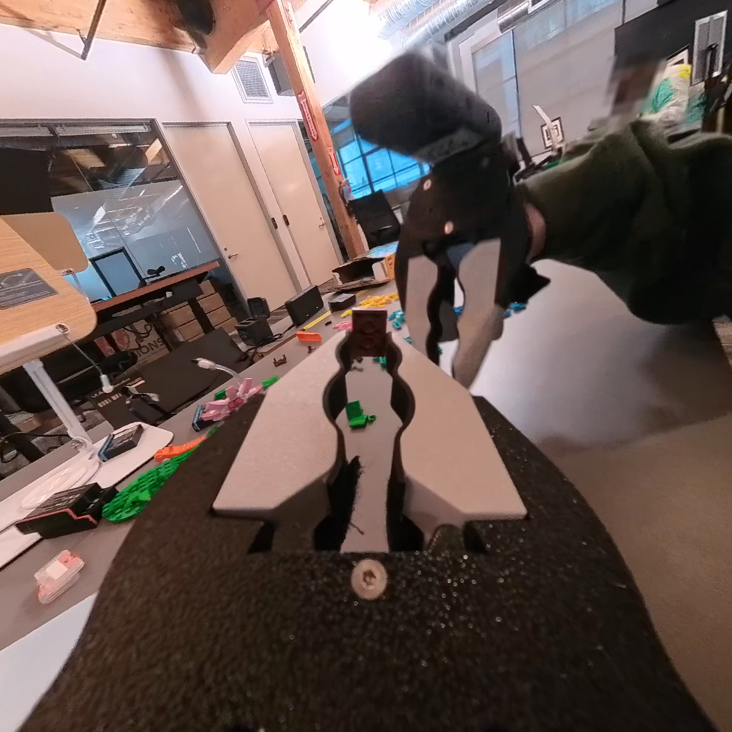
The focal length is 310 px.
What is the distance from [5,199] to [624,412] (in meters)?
1.821

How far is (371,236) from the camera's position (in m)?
2.727

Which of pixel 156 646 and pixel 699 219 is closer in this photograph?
pixel 156 646

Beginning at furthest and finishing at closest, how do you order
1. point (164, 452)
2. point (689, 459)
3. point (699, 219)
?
1. point (164, 452)
2. point (699, 219)
3. point (689, 459)

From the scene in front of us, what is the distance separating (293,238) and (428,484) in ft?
17.310

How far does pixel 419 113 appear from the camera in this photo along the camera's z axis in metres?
0.147

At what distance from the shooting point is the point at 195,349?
0.604m

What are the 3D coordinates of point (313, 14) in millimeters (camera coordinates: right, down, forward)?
(-610, -4095, 3576)

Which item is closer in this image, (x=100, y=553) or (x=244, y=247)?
(x=100, y=553)

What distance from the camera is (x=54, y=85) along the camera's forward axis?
2752 mm

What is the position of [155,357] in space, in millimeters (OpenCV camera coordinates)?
(-2388, -97, 3481)

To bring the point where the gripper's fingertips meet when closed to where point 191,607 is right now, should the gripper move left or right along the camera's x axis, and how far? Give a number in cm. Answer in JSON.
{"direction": "left", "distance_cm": 2.6}

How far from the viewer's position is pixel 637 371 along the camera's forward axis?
247 millimetres

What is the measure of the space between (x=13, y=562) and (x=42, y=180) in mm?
1549

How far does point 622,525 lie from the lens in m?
0.156

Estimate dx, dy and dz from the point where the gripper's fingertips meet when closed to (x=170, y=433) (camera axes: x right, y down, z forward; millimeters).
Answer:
(-259, 105, 254)

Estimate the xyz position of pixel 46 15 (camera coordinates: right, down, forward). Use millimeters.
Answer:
(-2725, -2995, 2621)

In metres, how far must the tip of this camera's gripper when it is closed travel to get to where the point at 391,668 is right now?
0.124

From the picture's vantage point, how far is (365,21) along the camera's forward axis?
392.7 centimetres

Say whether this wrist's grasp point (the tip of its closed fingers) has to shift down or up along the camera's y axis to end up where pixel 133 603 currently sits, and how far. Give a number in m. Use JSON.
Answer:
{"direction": "down", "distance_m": 0.054}

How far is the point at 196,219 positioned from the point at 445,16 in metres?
4.114

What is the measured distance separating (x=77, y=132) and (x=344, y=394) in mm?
4535

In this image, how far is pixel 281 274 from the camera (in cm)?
472.6

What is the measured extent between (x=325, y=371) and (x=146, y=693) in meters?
0.078

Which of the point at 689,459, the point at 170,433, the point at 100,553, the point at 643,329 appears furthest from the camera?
the point at 170,433

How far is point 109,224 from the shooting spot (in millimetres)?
3156

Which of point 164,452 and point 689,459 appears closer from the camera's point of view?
point 689,459
